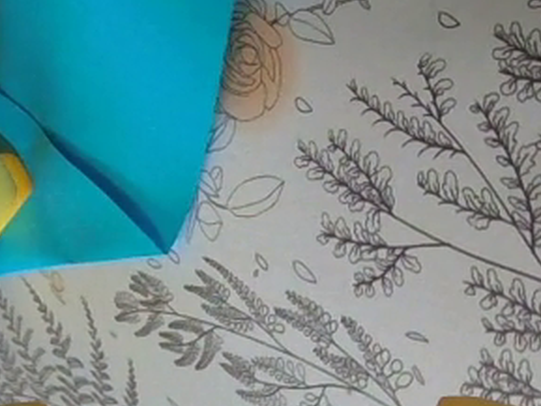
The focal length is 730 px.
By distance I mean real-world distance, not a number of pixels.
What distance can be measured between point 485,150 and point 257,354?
0.083m

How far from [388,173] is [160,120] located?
0.064 m

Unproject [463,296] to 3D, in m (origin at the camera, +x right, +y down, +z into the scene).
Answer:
(0.035, 0.017, 0.135)

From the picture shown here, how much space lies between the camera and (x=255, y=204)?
0.168 m

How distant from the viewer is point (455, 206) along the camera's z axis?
131mm

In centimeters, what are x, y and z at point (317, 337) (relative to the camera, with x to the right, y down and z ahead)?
(1.0, 3.0, 16.4)

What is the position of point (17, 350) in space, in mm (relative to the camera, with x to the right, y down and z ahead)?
(-101, 59, 290)

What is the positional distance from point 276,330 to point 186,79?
6.2cm

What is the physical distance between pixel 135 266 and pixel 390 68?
10.8 cm

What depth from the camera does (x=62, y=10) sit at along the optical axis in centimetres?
18.4

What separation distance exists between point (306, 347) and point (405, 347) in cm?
2.8

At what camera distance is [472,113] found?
0.124 meters

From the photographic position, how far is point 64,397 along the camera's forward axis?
0.877 feet

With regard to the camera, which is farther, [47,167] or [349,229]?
[47,167]

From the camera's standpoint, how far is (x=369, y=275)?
0.489ft

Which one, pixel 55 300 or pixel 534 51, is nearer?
pixel 534 51

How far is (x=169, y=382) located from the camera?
213 mm

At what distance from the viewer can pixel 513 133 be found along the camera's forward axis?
12.0 centimetres

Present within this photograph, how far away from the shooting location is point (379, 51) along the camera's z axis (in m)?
0.134

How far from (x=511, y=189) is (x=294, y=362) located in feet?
0.234

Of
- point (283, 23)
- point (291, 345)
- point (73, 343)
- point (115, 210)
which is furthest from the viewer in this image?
point (73, 343)

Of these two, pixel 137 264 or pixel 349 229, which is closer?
pixel 349 229

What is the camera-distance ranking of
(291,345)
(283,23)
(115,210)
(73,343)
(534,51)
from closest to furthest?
(534,51) → (283,23) → (291,345) → (115,210) → (73,343)
